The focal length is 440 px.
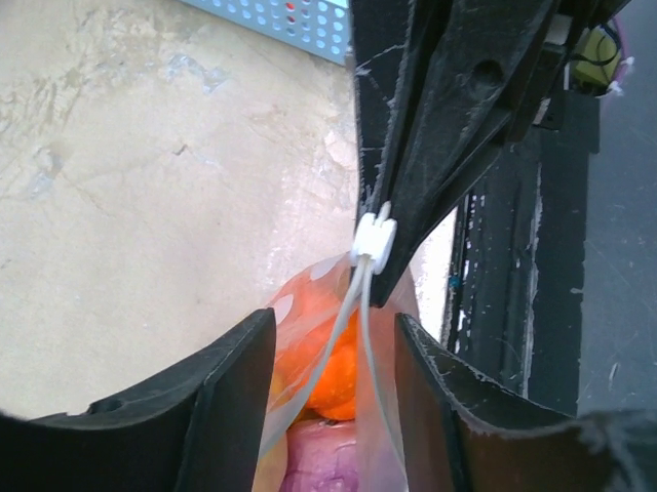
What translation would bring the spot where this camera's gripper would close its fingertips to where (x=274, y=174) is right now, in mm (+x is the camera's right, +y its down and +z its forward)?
(-50, -89, 253)

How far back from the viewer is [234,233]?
384mm

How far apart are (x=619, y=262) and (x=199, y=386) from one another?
0.431 m

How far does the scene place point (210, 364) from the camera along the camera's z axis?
98 mm

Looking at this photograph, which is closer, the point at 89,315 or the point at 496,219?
the point at 89,315

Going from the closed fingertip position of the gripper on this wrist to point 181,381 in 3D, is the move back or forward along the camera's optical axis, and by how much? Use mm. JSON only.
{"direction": "back", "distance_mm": 60}

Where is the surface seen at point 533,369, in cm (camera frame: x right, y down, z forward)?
(17.4, 10.5, 36.5)

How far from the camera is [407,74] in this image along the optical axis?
0.114 metres

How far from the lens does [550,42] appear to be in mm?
122

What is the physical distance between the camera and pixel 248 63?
429 mm

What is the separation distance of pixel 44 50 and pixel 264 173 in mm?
230

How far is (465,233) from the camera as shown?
0.399 m

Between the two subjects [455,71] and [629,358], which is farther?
[629,358]

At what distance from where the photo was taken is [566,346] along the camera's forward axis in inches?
14.64

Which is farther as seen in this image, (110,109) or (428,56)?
(110,109)

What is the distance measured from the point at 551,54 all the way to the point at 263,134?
12.44 inches

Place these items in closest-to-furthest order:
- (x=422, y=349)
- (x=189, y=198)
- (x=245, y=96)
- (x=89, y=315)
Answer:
1. (x=422, y=349)
2. (x=89, y=315)
3. (x=189, y=198)
4. (x=245, y=96)

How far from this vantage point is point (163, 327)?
1.178ft

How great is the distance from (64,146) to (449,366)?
0.406m

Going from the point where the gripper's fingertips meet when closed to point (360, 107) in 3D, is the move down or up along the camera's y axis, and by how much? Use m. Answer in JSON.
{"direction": "up", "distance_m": 0.063}

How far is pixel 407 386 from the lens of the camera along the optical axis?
107 mm

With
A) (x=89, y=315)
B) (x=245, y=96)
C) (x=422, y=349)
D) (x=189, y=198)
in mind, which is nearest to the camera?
(x=422, y=349)

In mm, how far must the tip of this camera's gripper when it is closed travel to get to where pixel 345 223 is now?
250

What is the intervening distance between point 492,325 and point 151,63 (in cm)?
39.1

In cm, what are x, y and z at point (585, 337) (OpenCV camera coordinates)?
(22.7, 8.1, 37.5)

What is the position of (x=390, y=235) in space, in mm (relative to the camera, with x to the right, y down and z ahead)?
(18, -3, 126)

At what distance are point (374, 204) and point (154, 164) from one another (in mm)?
318
